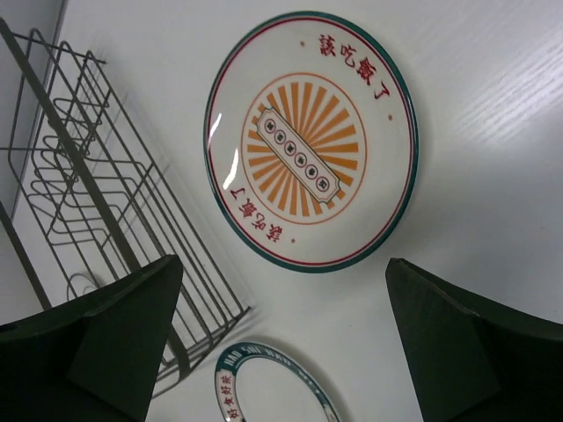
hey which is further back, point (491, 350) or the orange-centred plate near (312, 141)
The orange-centred plate near (312, 141).
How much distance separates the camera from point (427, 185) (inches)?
9.4 inches.
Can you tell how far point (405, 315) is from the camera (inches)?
4.9 inches.
